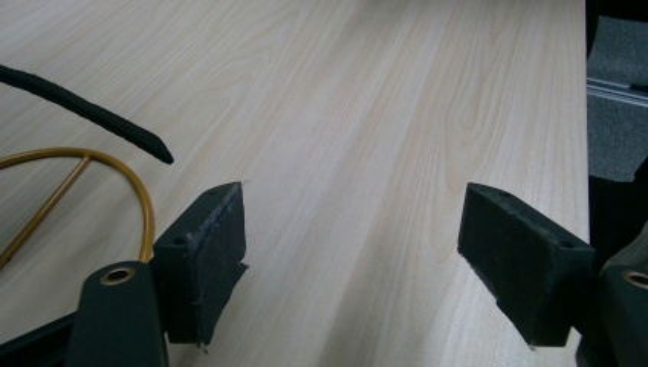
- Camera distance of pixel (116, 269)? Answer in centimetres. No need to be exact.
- It's about 7 cm away.
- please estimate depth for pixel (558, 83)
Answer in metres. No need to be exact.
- Its depth is about 0.23 m.
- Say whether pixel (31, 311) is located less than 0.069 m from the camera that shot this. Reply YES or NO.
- NO
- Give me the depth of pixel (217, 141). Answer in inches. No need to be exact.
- Somewhere near 9 in.
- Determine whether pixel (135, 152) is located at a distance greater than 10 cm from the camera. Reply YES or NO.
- YES
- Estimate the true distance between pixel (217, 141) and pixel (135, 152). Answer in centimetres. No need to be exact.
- Around 5 cm, point to point.
